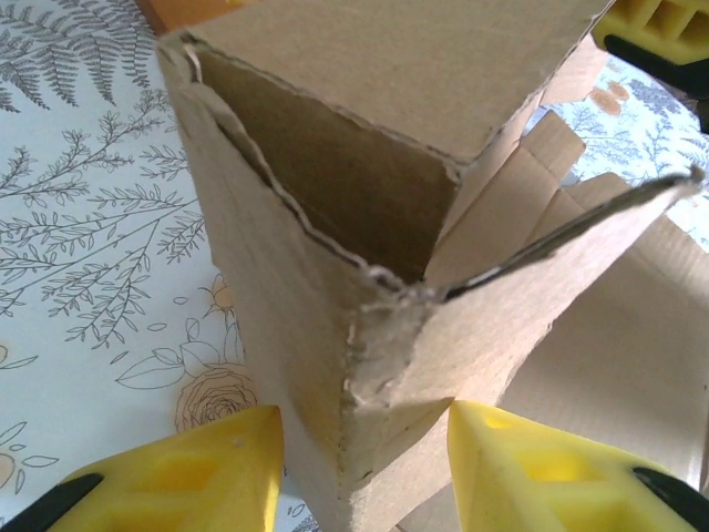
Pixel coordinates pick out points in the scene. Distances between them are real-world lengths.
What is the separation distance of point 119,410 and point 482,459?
15.3 cm

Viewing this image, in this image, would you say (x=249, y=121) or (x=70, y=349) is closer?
(x=249, y=121)

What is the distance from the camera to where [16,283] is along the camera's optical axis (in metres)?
0.177

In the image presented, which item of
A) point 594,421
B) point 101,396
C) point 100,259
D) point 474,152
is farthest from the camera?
point 594,421

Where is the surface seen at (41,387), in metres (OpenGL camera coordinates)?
(-0.121, -0.046, -0.163)

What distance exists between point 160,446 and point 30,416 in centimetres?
12.8

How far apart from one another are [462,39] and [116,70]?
0.245 metres

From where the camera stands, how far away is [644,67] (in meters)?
0.145

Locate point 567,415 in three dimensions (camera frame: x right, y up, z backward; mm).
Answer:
(118, -83, -241)

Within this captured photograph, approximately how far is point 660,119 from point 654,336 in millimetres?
300

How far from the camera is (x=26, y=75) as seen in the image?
8.77 inches

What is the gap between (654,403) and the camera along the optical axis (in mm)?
266

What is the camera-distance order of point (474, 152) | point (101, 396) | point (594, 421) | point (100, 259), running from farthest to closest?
1. point (594, 421)
2. point (100, 259)
3. point (101, 396)
4. point (474, 152)

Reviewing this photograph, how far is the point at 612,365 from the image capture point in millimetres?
269

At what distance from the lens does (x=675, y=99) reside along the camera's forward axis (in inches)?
19.84

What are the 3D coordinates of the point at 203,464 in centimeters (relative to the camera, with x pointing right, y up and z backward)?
(-2.5, -3.2, -6.8)

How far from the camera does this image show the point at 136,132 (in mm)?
230

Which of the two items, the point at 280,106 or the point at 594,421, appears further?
the point at 594,421

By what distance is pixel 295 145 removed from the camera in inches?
2.49

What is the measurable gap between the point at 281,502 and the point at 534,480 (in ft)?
0.447

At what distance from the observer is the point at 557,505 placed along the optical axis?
57mm

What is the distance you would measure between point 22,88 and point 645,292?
0.407 meters

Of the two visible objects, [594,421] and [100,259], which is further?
[594,421]
